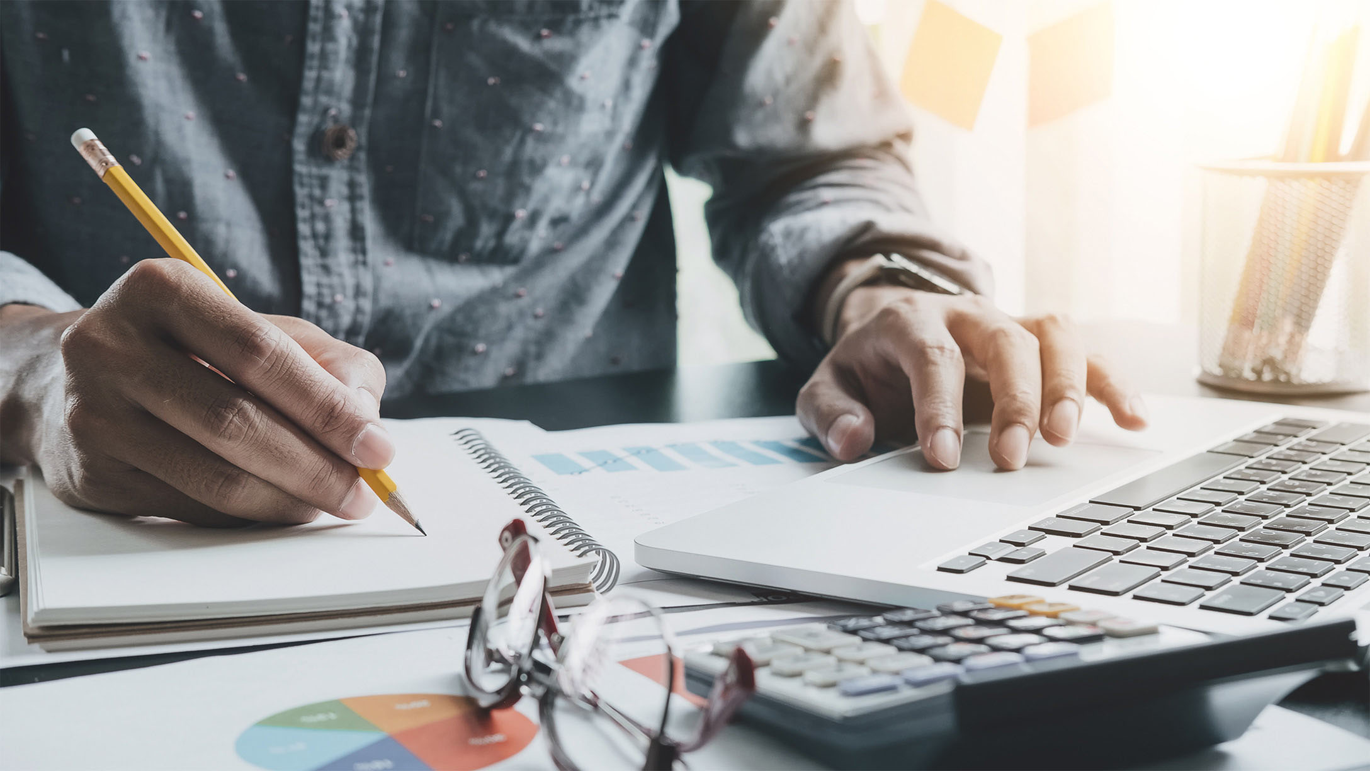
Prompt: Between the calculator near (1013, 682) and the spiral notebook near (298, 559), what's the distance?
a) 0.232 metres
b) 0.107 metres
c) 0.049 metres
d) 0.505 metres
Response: a)

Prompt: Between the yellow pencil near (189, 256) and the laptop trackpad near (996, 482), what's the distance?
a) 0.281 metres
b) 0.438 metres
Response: a)

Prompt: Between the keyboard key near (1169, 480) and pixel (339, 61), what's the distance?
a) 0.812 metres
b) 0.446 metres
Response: b)

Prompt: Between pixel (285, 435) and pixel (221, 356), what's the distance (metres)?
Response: 0.030 metres

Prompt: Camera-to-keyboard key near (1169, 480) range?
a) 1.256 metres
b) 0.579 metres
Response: b)

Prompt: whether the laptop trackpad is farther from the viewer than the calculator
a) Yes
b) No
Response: a)

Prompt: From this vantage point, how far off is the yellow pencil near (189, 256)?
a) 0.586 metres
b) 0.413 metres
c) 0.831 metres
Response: a)

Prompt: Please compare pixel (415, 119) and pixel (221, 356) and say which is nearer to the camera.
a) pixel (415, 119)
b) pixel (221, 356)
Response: b)

